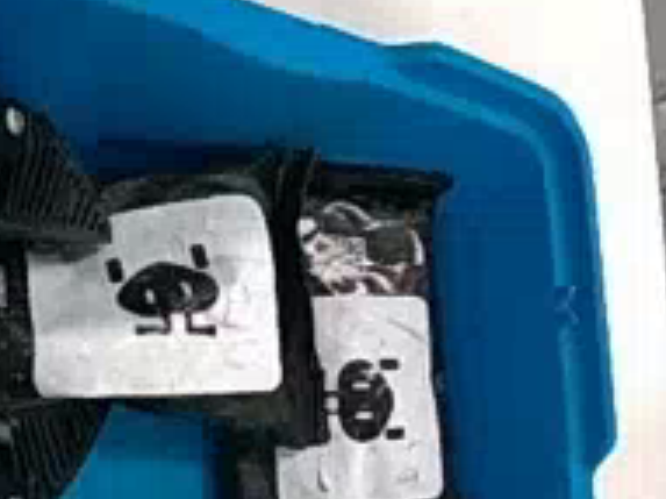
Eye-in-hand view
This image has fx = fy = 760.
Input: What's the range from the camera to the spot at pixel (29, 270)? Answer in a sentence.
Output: The spot at pixel (29, 270) has a depth from the camera of 7.1 inches.
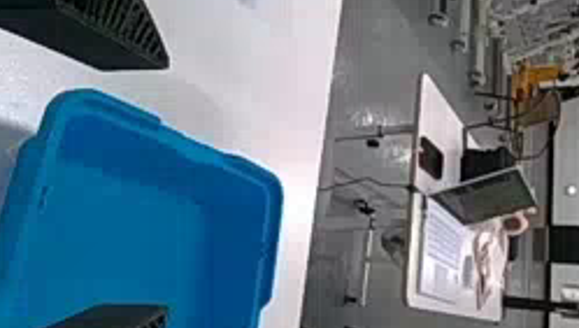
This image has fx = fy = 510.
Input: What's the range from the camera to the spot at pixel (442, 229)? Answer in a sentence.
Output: The spot at pixel (442, 229) has a depth from the camera of 52.5 inches.
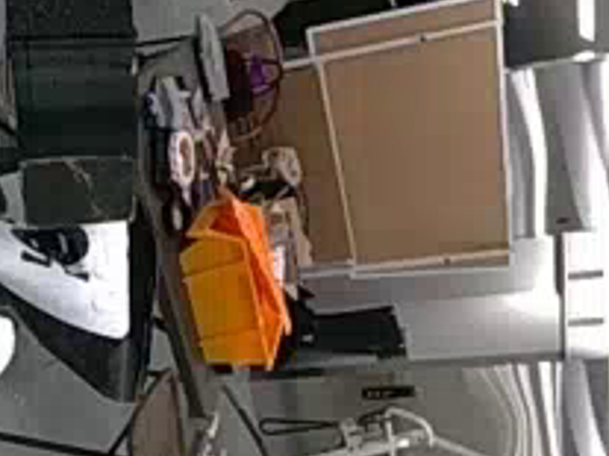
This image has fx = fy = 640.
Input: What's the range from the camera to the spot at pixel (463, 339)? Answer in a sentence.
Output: The spot at pixel (463, 339) has a depth from the camera of 196.2 inches.
